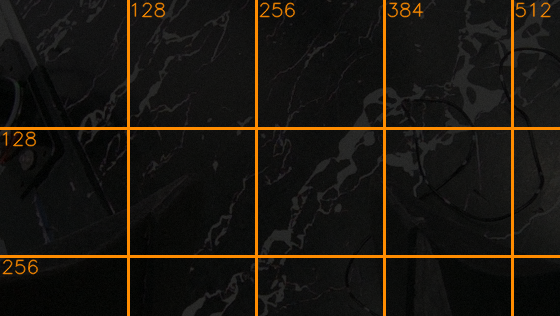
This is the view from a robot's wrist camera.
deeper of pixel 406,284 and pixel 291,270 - pixel 291,270
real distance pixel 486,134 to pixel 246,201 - 5.9 inches
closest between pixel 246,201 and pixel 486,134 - pixel 486,134
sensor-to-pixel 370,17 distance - 10.0 inches
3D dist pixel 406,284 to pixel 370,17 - 7.7 inches
